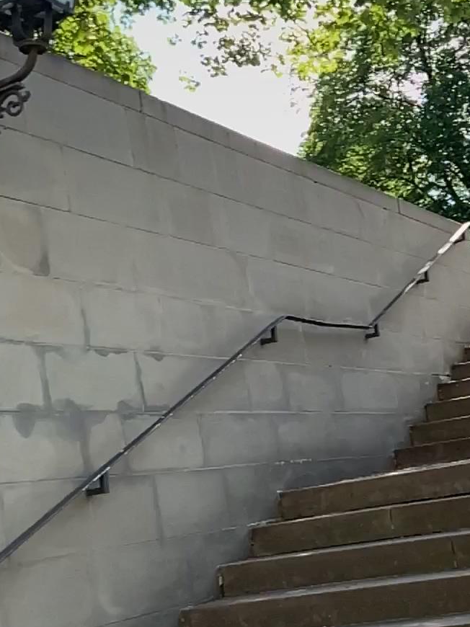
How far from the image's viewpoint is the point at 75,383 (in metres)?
4.87

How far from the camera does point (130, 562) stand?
487cm

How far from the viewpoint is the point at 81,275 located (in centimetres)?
507

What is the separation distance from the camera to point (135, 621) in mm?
4783

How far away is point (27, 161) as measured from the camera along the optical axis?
5.05m

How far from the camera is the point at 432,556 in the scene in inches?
192
